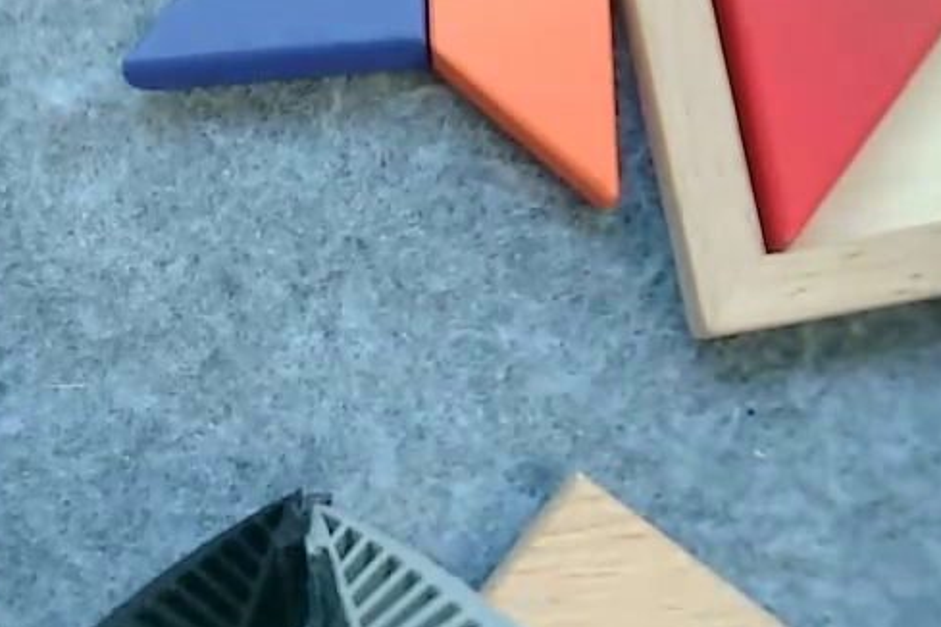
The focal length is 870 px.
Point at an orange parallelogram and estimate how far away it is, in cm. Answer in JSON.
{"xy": [522, 41], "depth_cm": 12.0}
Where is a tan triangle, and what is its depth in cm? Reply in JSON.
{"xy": [595, 579], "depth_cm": 11.5}
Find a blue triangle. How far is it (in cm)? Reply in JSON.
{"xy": [291, 2], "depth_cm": 12.6}
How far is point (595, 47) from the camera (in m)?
0.118
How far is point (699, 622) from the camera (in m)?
0.113
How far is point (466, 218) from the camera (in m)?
0.127
